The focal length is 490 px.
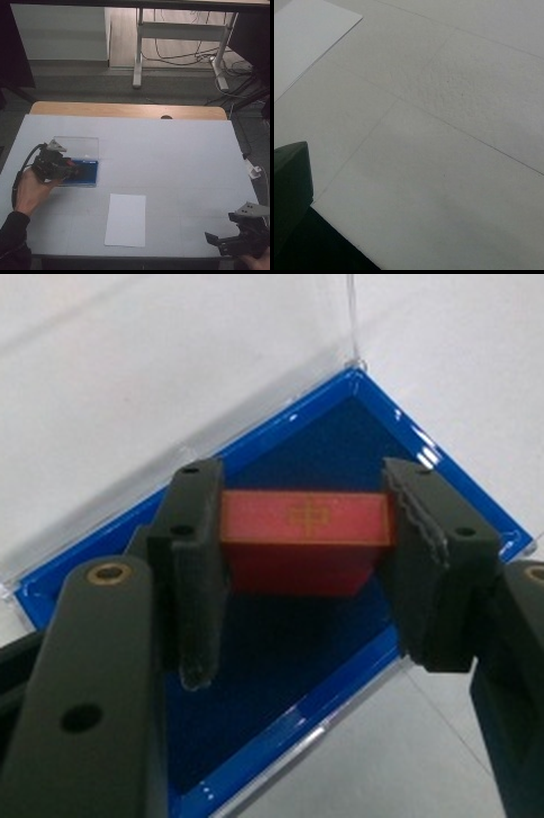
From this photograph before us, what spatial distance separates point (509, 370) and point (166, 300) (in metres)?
0.140

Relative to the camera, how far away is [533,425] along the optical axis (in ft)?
0.602

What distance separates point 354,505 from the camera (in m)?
0.097

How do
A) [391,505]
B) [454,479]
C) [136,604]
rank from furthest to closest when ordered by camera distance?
1. [454,479]
2. [391,505]
3. [136,604]

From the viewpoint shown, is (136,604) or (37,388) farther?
(37,388)

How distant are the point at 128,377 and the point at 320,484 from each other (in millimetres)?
88

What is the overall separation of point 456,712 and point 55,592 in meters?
0.123

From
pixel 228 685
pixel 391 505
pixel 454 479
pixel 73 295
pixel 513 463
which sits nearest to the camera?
pixel 391 505

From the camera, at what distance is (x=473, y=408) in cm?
18.5

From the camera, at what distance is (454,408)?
0.185 m

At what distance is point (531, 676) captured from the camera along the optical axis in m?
0.063

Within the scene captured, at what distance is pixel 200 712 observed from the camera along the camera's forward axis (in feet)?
0.430

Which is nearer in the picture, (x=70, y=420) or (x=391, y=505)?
(x=391, y=505)

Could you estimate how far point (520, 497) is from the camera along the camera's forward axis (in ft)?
0.566

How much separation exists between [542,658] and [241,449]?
0.114 meters

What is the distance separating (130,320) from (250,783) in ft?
0.573

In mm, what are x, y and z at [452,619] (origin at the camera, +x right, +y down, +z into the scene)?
(30, 12, 81)

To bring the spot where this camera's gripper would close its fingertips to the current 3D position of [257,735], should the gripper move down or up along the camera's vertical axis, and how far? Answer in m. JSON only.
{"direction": "down", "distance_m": 0.054}

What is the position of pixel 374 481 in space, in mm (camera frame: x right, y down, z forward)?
(33, -21, 158)

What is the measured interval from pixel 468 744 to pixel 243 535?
100 millimetres

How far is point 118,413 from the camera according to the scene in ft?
0.594

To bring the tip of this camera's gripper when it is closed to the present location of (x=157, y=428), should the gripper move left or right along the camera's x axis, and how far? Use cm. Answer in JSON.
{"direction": "left", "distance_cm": 4.6}

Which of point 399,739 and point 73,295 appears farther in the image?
point 73,295

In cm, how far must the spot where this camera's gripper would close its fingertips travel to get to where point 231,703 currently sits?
5.5

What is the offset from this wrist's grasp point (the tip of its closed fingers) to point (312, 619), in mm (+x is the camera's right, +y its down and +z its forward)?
(8, 26, 33)

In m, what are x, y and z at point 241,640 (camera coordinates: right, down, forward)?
(-0.009, 0.026, 0.138)

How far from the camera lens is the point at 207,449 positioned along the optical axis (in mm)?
177
